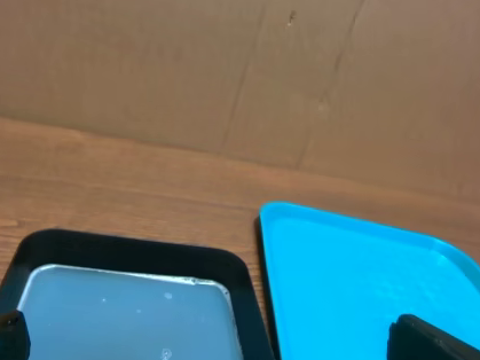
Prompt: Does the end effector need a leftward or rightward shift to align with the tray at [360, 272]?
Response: right

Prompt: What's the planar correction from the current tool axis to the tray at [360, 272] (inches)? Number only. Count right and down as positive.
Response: [7.0, 7.7]

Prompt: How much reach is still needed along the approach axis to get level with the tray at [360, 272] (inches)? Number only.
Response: 11.2

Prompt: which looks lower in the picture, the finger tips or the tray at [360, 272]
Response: the finger tips

